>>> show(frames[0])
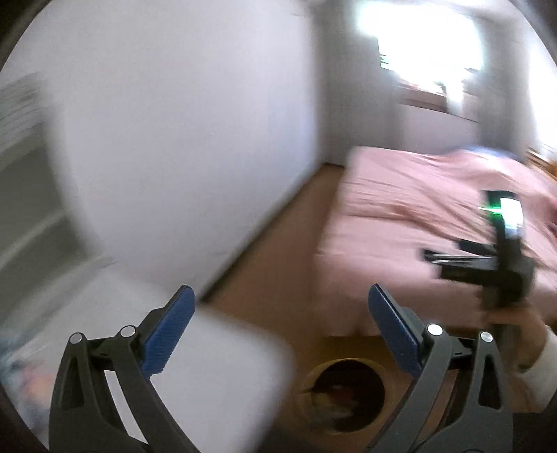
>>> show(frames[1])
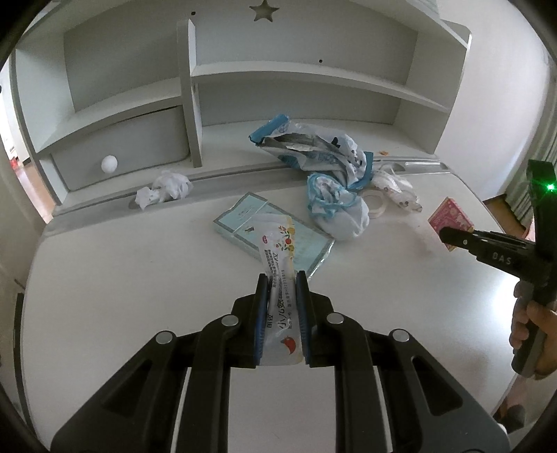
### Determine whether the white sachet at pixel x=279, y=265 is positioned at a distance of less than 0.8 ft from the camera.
yes

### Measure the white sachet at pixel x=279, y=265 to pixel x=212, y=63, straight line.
roughly 1.1 ft

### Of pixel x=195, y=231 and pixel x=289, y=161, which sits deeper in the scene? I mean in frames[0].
pixel x=289, y=161

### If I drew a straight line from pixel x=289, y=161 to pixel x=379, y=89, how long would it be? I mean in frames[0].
roughly 5.1 ft

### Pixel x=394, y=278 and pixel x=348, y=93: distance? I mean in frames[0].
roughly 7.7 ft

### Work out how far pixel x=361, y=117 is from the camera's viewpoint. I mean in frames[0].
roughly 7.0 ft

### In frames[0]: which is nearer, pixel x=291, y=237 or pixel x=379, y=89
pixel x=291, y=237

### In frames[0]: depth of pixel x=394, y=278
roughly 1.8 ft

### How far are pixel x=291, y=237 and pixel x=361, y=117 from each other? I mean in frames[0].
roughly 5.8 ft

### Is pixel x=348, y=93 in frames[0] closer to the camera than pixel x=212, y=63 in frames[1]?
no

